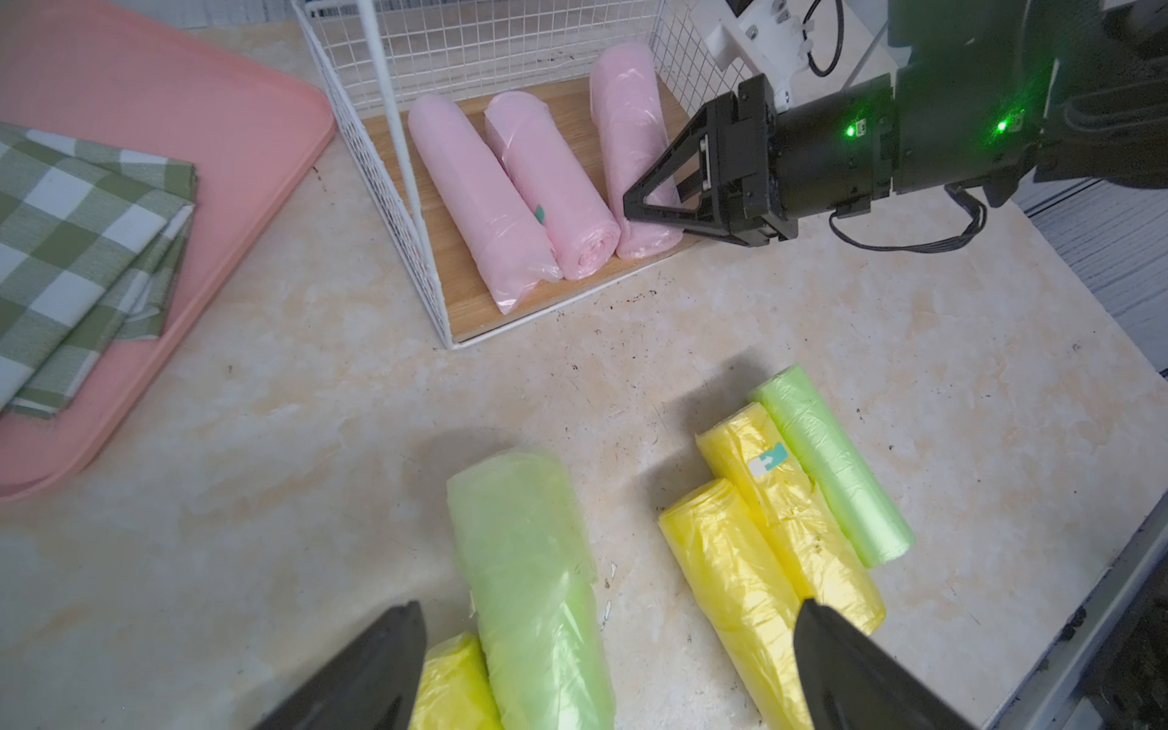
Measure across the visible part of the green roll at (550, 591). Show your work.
Physical span ≈ 6.1 cm
Edges: (474, 612), (595, 580)
Span in pixels = √((595 - 474)² + (612 - 580)²) = 125 px
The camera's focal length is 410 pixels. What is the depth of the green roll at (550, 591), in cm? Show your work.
Depth = focal length × physical span / span in pixels = 410 × 6.1 / 125 = 20.0 cm
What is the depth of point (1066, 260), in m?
0.503
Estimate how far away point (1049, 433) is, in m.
0.379
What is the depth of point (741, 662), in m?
0.222
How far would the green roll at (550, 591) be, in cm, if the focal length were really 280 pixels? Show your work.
Depth = focal length × physical span / span in pixels = 280 × 6.1 / 125 = 13.7 cm
